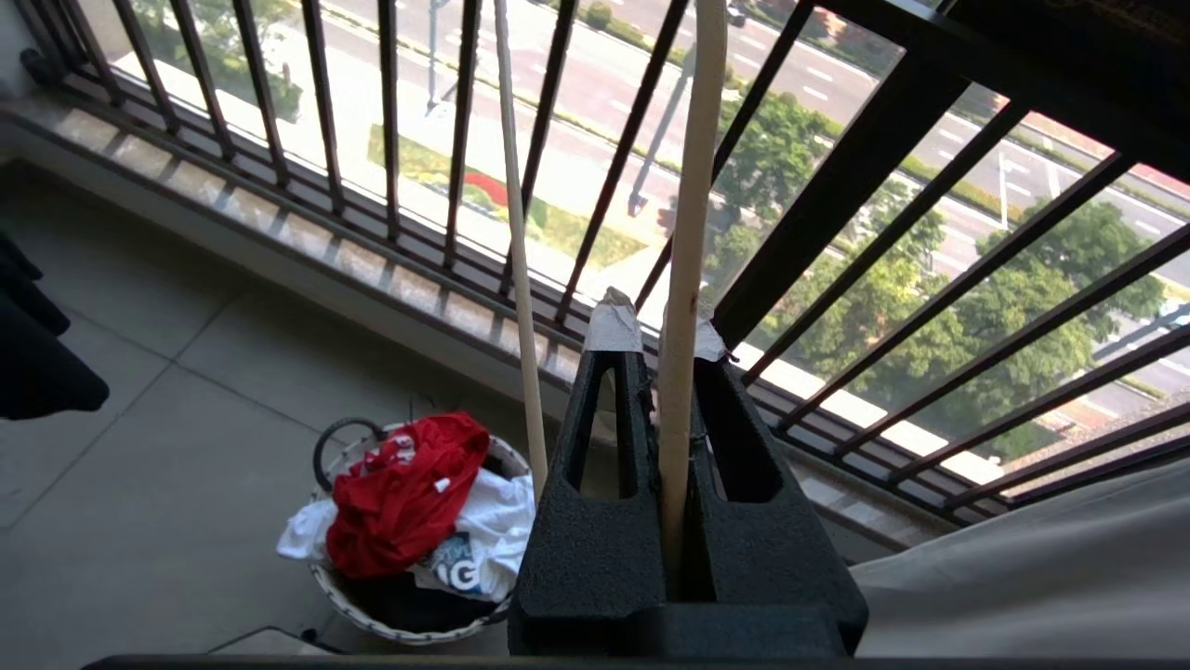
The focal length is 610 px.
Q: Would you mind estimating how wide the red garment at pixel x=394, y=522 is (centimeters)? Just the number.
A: 16.6
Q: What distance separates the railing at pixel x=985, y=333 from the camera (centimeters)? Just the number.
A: 89.9
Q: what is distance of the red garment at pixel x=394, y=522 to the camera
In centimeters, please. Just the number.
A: 87.0
